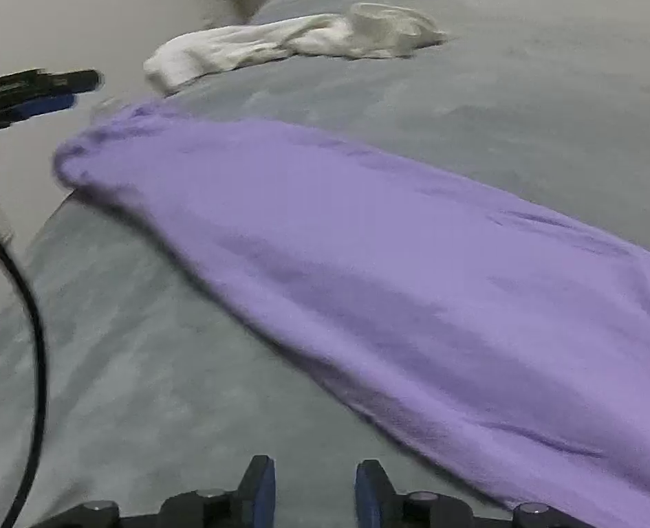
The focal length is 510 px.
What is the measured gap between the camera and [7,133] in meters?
1.006

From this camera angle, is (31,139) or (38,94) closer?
(38,94)

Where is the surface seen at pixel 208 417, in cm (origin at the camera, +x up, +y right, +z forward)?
(-5.7, -4.4, 18.1)

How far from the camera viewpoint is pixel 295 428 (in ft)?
0.558

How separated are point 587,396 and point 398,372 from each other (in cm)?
6.8

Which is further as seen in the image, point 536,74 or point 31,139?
point 31,139

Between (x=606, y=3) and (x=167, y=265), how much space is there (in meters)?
0.666

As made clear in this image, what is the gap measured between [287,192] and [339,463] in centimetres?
17.2

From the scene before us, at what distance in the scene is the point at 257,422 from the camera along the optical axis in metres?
0.175

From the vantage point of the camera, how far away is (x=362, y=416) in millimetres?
170

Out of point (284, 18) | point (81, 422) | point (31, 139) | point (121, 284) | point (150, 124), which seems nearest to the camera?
point (81, 422)

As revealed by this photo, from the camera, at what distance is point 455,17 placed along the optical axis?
577 millimetres

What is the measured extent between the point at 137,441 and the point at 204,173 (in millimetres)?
197

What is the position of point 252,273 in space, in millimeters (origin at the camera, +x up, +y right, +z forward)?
(-4, -34, 240)

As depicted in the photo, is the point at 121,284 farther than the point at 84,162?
No

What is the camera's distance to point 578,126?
0.307 meters

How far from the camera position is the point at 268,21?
2.671ft

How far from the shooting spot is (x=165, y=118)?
16.83 inches

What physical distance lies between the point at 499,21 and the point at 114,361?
1.802ft

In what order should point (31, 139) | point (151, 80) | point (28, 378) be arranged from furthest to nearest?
point (31, 139) > point (151, 80) > point (28, 378)

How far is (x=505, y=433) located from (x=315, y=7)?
836 mm

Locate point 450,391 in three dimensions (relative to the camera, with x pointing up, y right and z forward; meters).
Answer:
(-0.043, 0.043, 0.169)

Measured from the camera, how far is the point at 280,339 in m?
0.203
